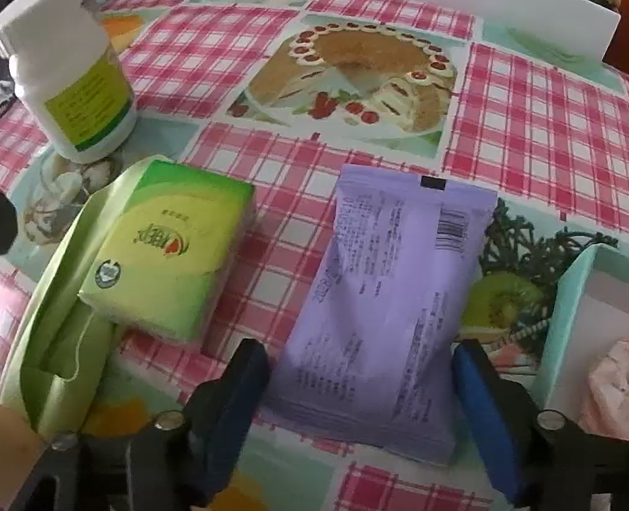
**Question:** Find the distance between the spot at pixel (509, 69) and the spot at pixel (547, 435). Use mm.
**Answer:** 216 mm

**Question:** depth of the spot at pixel (547, 435)
Use mm.
**Answer:** 63 mm

**Question:** the depth at the spot at pixel (426, 435) in mm?
**Answer:** 99 mm

**Question:** depth of the spot at pixel (433, 252)
Use mm.
**Answer:** 120 mm

**Question:** Tell me if the spot at pixel (289, 186) is farther away than the spot at pixel (235, 304).
**Answer:** Yes

**Question:** From the camera, how far is the spot at pixel (509, 69) in mm?
**Answer:** 195 mm

**Question:** What's the camera's distance to the spot at pixel (580, 18) in mm?
**Answer:** 217 mm

